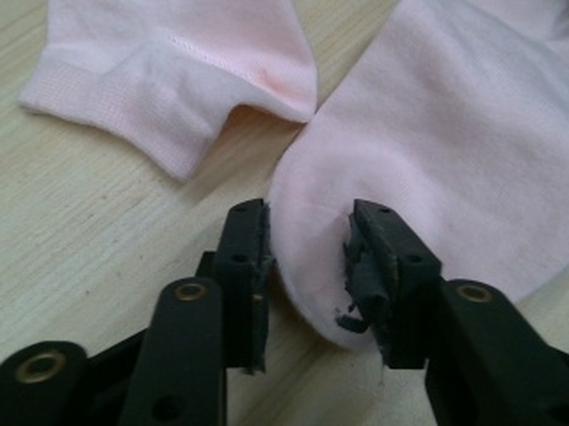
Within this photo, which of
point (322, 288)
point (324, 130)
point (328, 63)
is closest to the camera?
point (322, 288)

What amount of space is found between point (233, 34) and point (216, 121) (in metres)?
0.04

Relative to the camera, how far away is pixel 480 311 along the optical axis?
0.07m

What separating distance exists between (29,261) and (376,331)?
10.0cm

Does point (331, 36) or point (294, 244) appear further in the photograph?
point (331, 36)

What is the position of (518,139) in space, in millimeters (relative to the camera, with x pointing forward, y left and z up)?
(102, -61, 19)

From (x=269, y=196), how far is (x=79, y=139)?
6.9 centimetres

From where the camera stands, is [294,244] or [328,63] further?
[328,63]

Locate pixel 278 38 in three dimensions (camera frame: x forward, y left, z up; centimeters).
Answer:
(13.3, 0.2, 6.1)

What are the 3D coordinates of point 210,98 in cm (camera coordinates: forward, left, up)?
(11.6, 2.2, 3.5)

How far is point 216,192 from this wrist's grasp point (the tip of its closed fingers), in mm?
33

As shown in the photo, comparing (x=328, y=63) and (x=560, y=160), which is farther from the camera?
(x=328, y=63)

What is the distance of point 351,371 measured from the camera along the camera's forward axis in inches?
4.26

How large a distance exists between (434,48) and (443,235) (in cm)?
5.4

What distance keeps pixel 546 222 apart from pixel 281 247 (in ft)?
0.22

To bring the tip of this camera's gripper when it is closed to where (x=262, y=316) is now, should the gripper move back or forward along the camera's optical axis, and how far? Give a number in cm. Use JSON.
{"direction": "back", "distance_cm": 3.7}

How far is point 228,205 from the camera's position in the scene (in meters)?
0.12

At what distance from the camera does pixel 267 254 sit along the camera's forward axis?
0.297ft

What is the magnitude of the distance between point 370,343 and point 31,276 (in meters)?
0.10

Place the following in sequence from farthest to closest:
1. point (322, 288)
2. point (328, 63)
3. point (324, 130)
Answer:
point (328, 63) > point (324, 130) > point (322, 288)

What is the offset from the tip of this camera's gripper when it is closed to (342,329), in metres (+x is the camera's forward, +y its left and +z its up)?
(-0.017, -0.007, -0.021)

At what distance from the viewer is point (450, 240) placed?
101 millimetres

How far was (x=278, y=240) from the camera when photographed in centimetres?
9.8

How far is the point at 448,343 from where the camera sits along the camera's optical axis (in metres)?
0.07

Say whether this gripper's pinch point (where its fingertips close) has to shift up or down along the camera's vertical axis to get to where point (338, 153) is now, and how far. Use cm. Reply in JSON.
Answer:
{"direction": "up", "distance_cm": 2.4}

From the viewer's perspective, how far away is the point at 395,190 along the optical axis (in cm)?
10.3

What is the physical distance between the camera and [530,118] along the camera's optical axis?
102 millimetres
